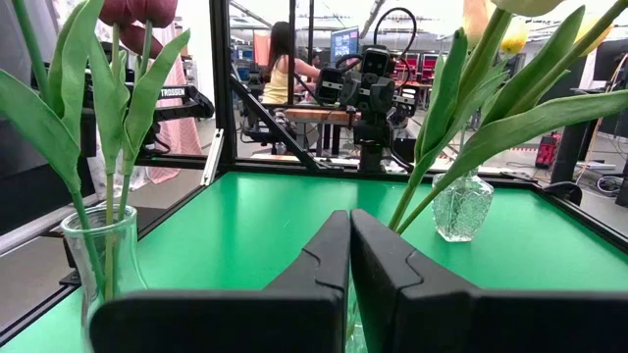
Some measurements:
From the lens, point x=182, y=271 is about 41.3 centimetres away.
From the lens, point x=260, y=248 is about 47.0 centimetres away.
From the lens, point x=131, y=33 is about 25.7 centimetres away.
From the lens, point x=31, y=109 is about 15.8 centimetres away.
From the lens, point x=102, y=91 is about 22.4 centimetres away.
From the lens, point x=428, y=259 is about 7.1 centimetres away.
